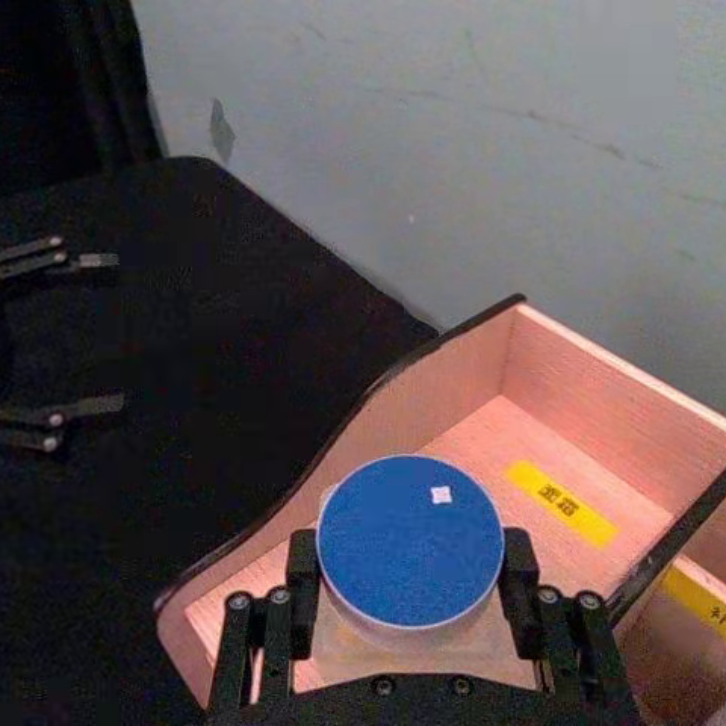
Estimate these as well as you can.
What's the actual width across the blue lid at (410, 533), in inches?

1.8 in

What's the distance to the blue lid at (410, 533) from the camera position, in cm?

14.6 cm

